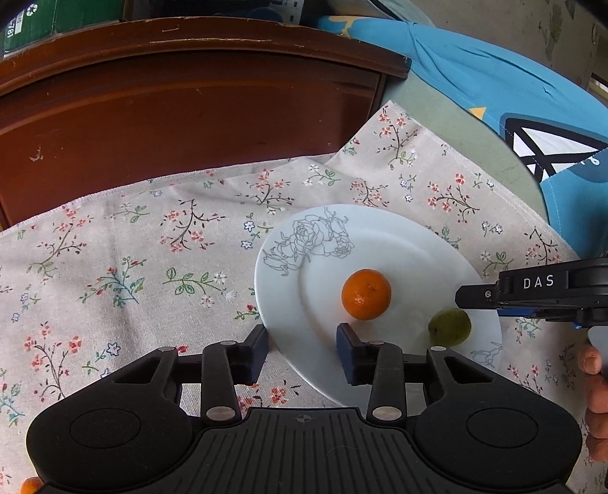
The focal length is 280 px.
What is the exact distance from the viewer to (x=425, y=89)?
10.54 inches

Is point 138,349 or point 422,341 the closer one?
point 138,349

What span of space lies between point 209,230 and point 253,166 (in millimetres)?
109

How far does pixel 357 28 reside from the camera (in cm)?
31.1

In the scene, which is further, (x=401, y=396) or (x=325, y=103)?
(x=325, y=103)

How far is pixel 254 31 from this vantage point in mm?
173

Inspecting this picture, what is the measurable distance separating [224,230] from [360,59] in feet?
0.739

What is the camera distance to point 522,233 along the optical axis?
21.3 cm

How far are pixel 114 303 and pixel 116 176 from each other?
13.3cm

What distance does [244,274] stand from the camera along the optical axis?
0.199 m

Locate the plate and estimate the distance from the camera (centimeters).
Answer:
(380, 236), 26.0 centimeters

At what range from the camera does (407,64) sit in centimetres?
27.1

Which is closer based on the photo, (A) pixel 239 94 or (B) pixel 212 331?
(B) pixel 212 331

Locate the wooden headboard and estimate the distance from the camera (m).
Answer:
(189,106), 0.210 m

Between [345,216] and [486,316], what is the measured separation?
158 millimetres

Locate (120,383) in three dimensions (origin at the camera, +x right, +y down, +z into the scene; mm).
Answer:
(-53, 35, 64)

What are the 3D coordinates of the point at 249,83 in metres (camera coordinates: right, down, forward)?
(-0.051, -0.166, 0.222)

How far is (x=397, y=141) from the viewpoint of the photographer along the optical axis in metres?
0.291

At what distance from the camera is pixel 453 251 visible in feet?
0.823
